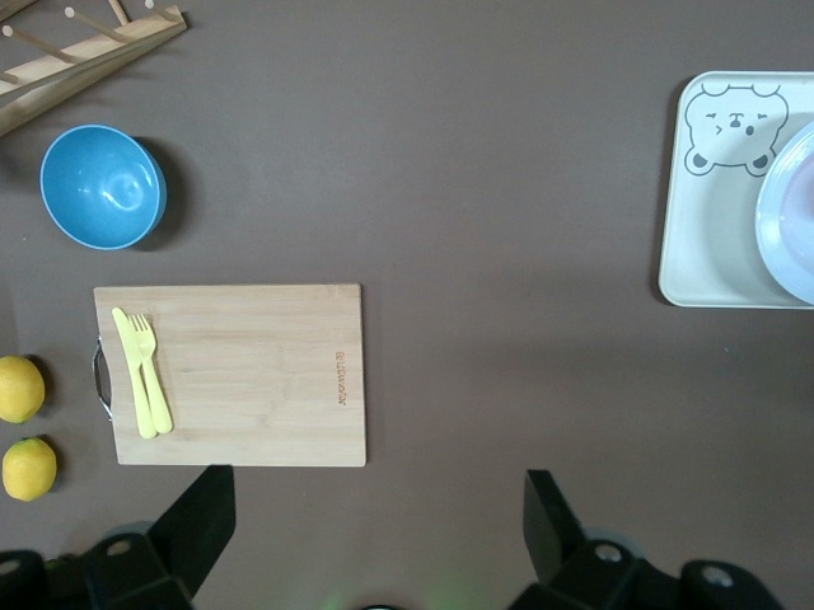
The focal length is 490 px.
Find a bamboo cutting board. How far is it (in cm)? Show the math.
Pixel: (237, 376)
Edges: (109, 377), (362, 375)
Apparent size = √((362 − 109)² + (377 − 375)²) = 253 px
Real size ≈ 32.8 cm
Distance from the camera = focal length × real size / apparent size = 490 × 32.8 / 253 = 63.5 cm
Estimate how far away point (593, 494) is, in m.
0.651
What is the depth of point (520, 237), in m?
0.592
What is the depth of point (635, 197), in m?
0.580
